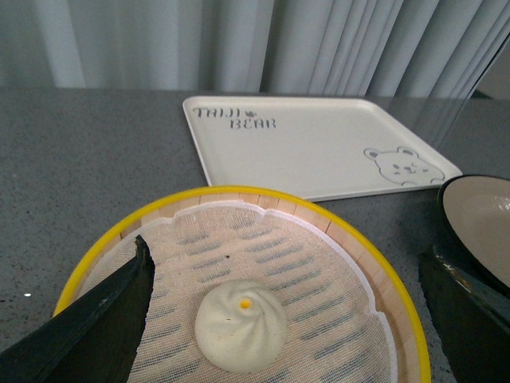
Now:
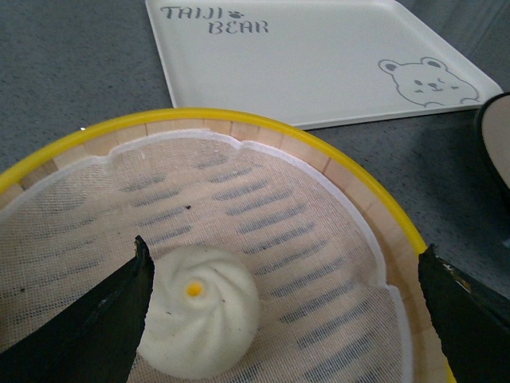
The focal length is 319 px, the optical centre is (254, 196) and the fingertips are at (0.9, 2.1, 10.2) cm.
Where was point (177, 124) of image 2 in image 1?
[221, 197]
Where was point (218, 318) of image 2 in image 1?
[261, 324]
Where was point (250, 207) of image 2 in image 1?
[273, 257]
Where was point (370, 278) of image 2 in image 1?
[364, 309]
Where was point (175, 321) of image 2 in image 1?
[233, 325]
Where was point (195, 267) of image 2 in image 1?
[243, 290]
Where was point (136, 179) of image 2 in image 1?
[189, 235]
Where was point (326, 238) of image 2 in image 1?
[330, 280]
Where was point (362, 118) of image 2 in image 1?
[353, 194]
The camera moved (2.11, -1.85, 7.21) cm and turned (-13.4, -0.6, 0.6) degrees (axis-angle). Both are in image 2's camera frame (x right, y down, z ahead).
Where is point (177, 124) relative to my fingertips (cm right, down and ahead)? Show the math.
Same point in image 1: (221, 197)
Lens distortion: small
Corrected for the turn = (221, 197) rotated by (13.4, 0.6, -0.6) degrees = (223, 121)
Disparity in x = 223 − 177 = 46 px
Pixels from centre = 223 − 254 = -31 px
Depth = (focal length × move right − pixels from centre × move ahead) ÷ disparity = (319 × 2.11 − (-31) × 7.21) ÷ 46 = (673.09 − (-223.51)) ÷ 46 = 896.6 ÷ 46 = 19.5 cm
Right of the camera = (x − centre x) × depth ÷ focal length = (177 − 254) × 19.5 ÷ 319 = -4.7 cm
Down from the camera = (y − centre y) × depth ÷ focal length = (124 − 196) × 19.5 ÷ 319 = -4.4 cm
From the fingertips = (right, down, depth) − fingertips = (-4.7, -4.4, 19.5) − (0.9, 2.1, 10.2) = (-5.6, -6.5, 9.3) cm
If I closed now, would that point be between the fingertips? no
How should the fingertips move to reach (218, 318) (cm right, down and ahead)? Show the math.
Same point in image 1: (261, 324)
Lens distortion: small
Corrected for the turn = (261, 324) rotated by (13.4, 0.6, -0.6) degrees = (265, 243)
Disparity in y = 243 − 318 = -75 px
Pixels from centre = 243 − 196 = 47 px
Depth = (focal length × move down − pixels from centre × move ahead) ÷ disparity = (319 × (-1.85) − 47 × 7.21) ÷ (-75) = (-590.15 − 338.87) ÷ (-75) = -929.02 ÷ (-75) = 12.4 cm
Right of the camera = (x − centre x) × depth ÷ focal length = (218 − 254) × 12.4 ÷ 319 = -1.4 cm
Down from the camera = (y − centre y) × depth ÷ focal length = (318 − 196) × 12.4 ÷ 319 = 4.7 cm
From the fingertips = (right, down, depth) − fingertips = (-1.4, 4.7, 12.4) − (0.9, 2.1, 10.2) = (-2.3, 2.6, 2.2) cm
If I closed now, would that point be between the fingertips? no
